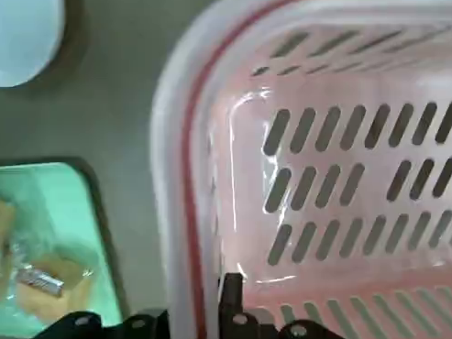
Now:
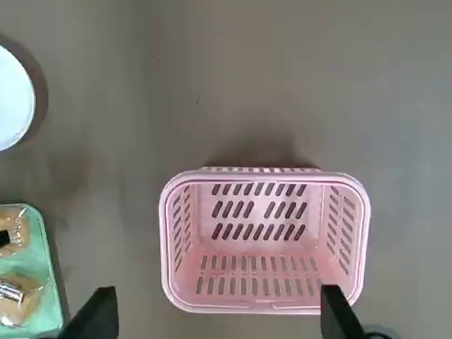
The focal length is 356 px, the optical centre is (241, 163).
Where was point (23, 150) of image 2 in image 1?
[55, 82]
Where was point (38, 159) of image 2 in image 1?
[74, 95]
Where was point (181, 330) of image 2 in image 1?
out of view
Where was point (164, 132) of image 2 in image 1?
hidden
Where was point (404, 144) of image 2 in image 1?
out of view
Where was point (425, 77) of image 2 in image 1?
out of view
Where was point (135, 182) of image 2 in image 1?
hidden
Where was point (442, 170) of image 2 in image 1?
out of view
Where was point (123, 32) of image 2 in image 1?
out of view
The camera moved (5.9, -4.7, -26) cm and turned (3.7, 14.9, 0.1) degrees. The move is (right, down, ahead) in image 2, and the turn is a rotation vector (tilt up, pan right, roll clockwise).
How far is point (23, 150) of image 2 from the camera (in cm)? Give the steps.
In image 1: (55, 82)
Lens distortion: small
Without the rotation = (55, 82) rotated by (-3.7, -14.9, -0.1) degrees = (-81, 93)
Disparity in x = -81 - 23 = -104 px
Pixels from centre = -81 - 241 = -322 px
Depth = (focal length · move right - pixels from centre · move ahead) / disparity = (356 · 5.9 - (-322) · (-26)) / (-104) = (2100.4 - 8372) / (-104) = -6271.6 / (-104) = 60.3 cm
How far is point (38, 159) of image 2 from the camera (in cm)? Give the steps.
In image 1: (74, 95)
Lens distortion: small
Without the rotation = (74, 95) rotated by (-3.7, -14.9, -0.1) degrees = (-55, 109)
Disparity in x = -55 - 38 = -93 px
Pixels from centre = -55 - 241 = -296 px
Depth = (focal length · move right - pixels from centre · move ahead) / disparity = (356 · 5.9 - (-296) · (-26)) / (-93) = (2100.4 - 7696) / (-93) = -5595.6 / (-93) = 60.2 cm
